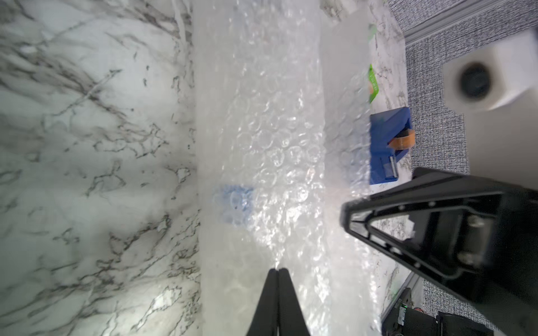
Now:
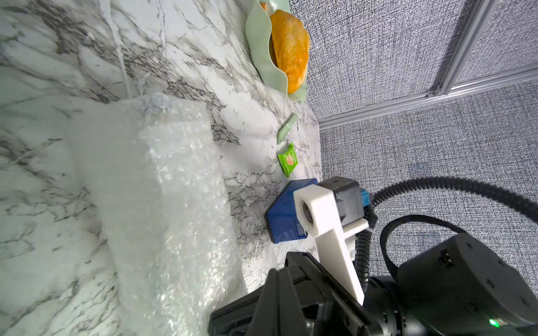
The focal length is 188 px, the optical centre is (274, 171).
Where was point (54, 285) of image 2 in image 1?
[150, 218]
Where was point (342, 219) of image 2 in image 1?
moved
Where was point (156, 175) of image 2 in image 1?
moved
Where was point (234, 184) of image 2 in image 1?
hidden
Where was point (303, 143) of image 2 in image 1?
[384, 66]
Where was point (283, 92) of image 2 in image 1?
out of view
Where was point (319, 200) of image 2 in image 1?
moved
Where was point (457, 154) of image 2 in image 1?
out of view
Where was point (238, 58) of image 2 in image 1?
out of view
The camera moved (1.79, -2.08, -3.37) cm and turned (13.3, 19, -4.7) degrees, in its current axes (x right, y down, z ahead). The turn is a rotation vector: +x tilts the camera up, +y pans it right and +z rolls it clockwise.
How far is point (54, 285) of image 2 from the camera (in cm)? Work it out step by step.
Same point in image 1: (150, 218)
Lens distortion: small, but non-square pixels can throw off triangulation
Estimated depth: about 10.8 cm
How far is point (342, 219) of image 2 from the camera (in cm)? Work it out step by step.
Same point in image 1: it moved, so can't triangulate
Estimated depth: about 13.9 cm
